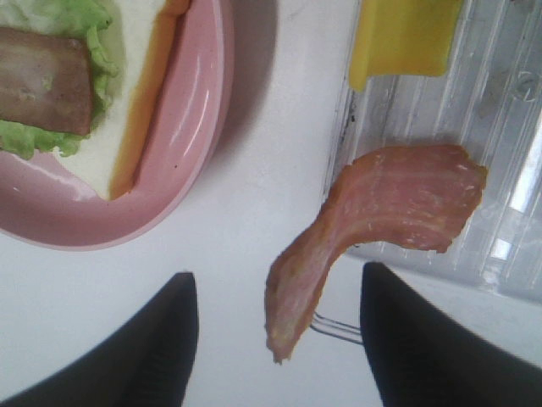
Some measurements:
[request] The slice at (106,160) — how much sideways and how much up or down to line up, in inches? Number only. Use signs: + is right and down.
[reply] (-3.0, -0.5)
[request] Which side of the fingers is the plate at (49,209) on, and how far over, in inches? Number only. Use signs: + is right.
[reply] -4.8
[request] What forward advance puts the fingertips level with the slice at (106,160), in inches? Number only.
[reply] 3.7
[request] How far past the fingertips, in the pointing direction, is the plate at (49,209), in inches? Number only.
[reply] 4.7
